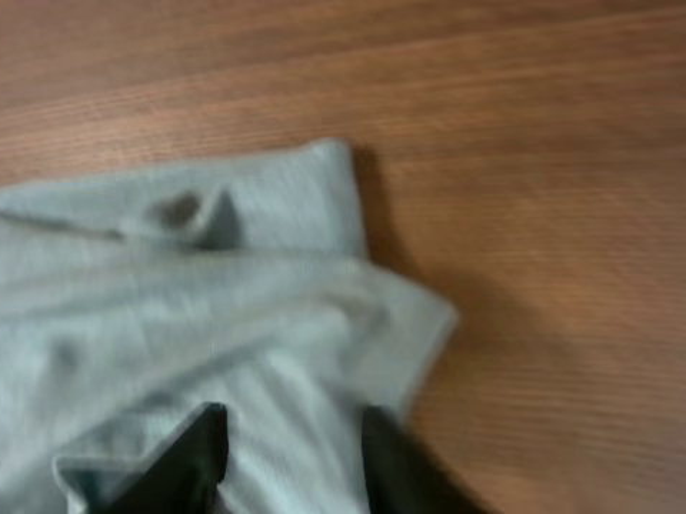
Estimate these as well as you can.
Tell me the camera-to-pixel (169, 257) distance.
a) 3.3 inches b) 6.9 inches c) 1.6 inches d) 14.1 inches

b)

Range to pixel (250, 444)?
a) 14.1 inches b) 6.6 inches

b)

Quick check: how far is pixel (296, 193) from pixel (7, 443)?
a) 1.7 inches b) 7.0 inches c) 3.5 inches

b)

